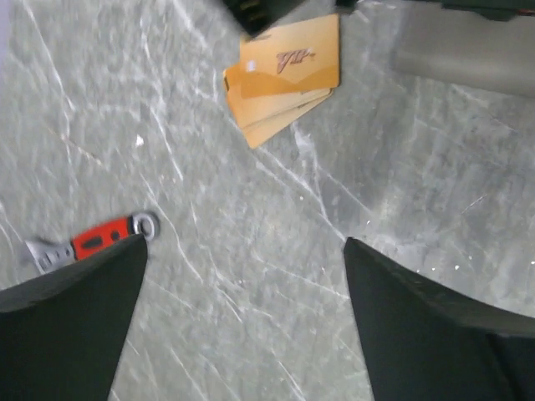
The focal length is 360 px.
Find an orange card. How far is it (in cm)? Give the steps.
Position in the image: (290, 56)
Edges: (239, 62), (338, 50)
Size in pixels = √((338 − 239)² + (62 − 50)²) = 100 px
Physical size ≈ 8.5 cm
Distance from the camera = focal length × physical size ÷ size in pixels = 360 × 8.5 ÷ 100 = 30.6 cm
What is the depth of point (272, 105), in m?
0.301
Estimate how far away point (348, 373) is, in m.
0.301
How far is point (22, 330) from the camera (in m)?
0.072
